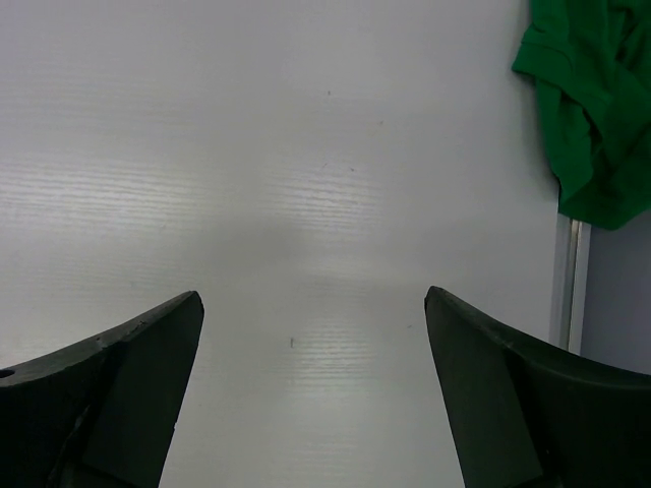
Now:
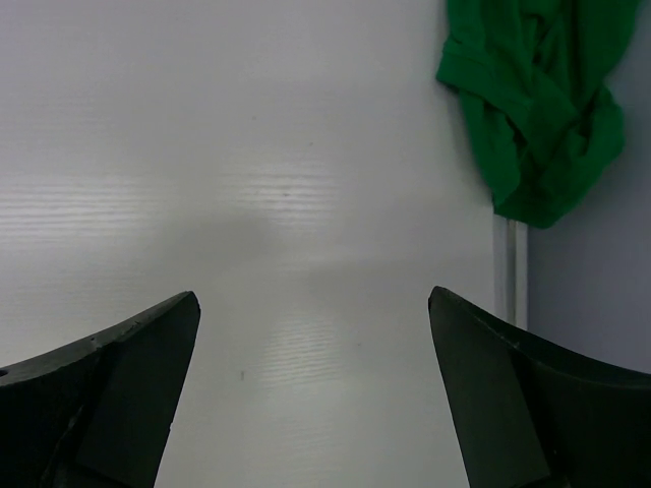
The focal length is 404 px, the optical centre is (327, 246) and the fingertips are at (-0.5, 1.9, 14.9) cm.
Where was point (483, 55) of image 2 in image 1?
[565, 45]
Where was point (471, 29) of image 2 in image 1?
[554, 20]
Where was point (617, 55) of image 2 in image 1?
out of view
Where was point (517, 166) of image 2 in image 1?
[590, 161]
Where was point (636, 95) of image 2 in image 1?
out of view
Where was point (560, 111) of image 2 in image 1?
[641, 110]
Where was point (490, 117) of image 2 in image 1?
[566, 108]
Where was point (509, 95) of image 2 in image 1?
[588, 88]
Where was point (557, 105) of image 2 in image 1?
[638, 103]
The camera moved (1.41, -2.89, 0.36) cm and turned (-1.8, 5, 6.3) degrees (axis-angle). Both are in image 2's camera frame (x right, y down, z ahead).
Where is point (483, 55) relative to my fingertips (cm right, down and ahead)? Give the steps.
Same point in image 1: (565, 45)
Lens distortion: small
Without the rotation = (565, 45) rotated by (1.8, -5, -6.3) degrees = (500, 16)
Parallax in y = 16 - 55 = -39 px
Pixels from centre = 16 - 246 = -230 px
Depth = (focal length * move down - pixels from centre * move ahead) / parallax = (404 * (-2.89) - (-230) * 0.36) / (-39) = (-1167.56 - (-82.8)) / (-39) = -1084.76 / (-39) = 27.8 cm
Right of the camera ≈ 10.9 cm
Down from the camera ≈ -13.4 cm
From the fingertips = (right, down, depth) - fingertips = (10.9, -13.4, 27.8) - (-0.5, 1.9, 14.9) = (11.4, -15.3, 12.9) cm
If I closed now, would that point be between the fingertips? no
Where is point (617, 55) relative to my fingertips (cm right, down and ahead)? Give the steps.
Same point in image 1: out of view, so can't triangulate
Depth ≈ 26.2 cm
Right of the camera ≈ 19.1 cm
Down from the camera ≈ -12.6 cm
From the fingertips = (right, down, depth) - fingertips = (19.1, -12.6, 26.2) - (-0.5, 1.9, 14.9) = (19.6, -14.5, 11.3) cm
If I closed now, would that point be between the fingertips? no
